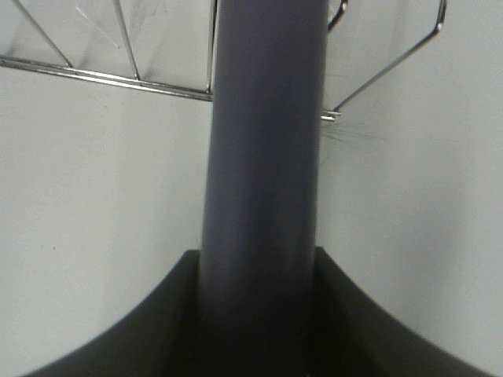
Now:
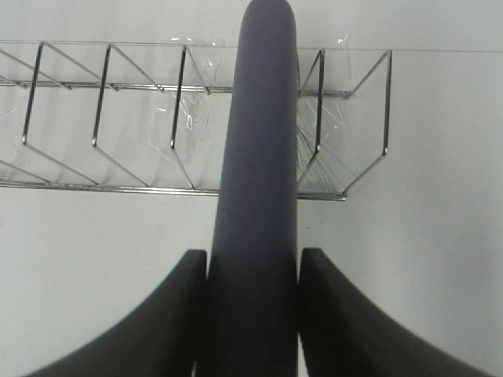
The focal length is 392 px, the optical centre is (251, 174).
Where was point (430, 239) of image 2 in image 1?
[424, 179]
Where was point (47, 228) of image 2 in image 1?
out of view
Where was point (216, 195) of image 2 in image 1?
[169, 96]
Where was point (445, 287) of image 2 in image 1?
[432, 234]
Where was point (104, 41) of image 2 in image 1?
out of view
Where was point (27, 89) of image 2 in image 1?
out of view
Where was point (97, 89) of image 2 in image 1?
out of view
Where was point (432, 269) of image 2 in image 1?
[421, 212]
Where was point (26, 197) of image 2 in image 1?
out of view
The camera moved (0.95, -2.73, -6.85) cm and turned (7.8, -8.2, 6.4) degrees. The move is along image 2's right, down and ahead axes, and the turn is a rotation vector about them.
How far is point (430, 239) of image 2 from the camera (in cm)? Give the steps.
In image 1: (424, 179)
Lens distortion: small
With the camera's turn undone = (424, 179) rotated by (-7.8, 8.2, -6.4) degrees = (500, 211)
Shift in x = 500 - 430 = 70 px
Pixels from centre = 500 - 251 = 249 px
Depth = (focal length · move right - pixels from centre · move ahead) / shift = (392 · 0.95 - 249 · (-6.85)) / 70 = (372.4 - (-1705.65)) / 70 = 2078.05 / 70 = 29.7 cm
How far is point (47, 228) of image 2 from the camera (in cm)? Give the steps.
In image 1: out of view, so can't triangulate
Depth ≈ 30.4 cm
